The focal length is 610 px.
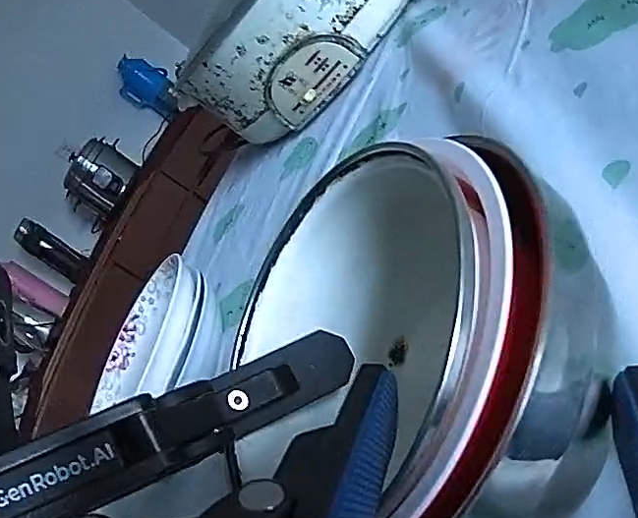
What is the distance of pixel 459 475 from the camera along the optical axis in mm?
97

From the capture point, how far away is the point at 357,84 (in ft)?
1.650

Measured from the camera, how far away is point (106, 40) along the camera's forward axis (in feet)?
8.573

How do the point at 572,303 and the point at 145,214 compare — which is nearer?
the point at 572,303

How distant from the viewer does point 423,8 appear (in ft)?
1.603

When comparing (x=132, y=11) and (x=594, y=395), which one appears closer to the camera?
(x=594, y=395)

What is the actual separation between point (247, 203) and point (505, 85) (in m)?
0.327

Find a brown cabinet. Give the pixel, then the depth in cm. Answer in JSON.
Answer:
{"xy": [141, 257], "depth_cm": 213.1}

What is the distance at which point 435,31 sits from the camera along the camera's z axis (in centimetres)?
41.4

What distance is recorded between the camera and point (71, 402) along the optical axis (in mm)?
1895

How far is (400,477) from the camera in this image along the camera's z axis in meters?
0.104

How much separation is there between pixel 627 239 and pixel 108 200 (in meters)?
2.238

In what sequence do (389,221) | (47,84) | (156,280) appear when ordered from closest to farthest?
1. (389,221)
2. (156,280)
3. (47,84)

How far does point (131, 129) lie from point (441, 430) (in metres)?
2.752

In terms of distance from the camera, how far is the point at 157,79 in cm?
261.4

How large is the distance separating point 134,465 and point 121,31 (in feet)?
9.597

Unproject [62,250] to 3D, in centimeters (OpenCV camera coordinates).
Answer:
(-100.5, -2.0, 219.1)

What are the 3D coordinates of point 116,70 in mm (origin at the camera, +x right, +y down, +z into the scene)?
(-989, -834, 2627)
